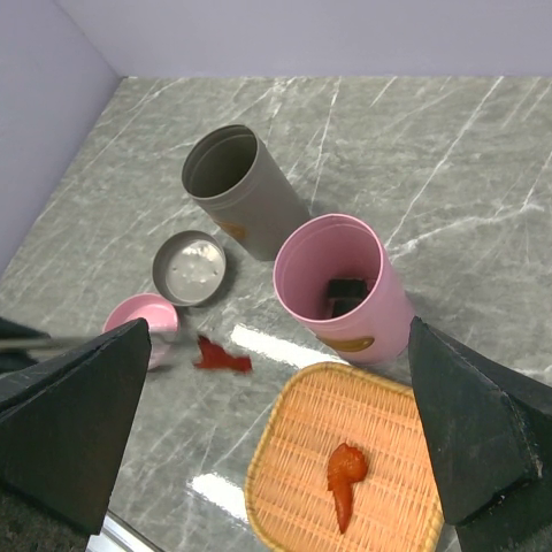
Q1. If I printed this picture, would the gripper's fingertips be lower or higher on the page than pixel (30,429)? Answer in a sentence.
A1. The gripper's fingertips are higher in the picture.

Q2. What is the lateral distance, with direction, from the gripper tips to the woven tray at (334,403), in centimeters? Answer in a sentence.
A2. Taken left-right from the claw, the woven tray at (334,403) is located 4.9 cm right.

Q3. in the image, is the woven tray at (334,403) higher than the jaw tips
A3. No.

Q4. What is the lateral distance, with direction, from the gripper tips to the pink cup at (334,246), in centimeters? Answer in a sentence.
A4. Taken left-right from the claw, the pink cup at (334,246) is located 4.6 cm right.

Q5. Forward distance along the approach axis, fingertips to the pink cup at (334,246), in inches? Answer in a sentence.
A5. Along the tool axis, the pink cup at (334,246) sits beyond the tool tip by 9.5 in.

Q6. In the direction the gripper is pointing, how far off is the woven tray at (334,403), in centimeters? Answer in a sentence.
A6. Moving straight along its axis, the tool tip reaches the level of the woven tray at (334,403) after 12.7 cm.

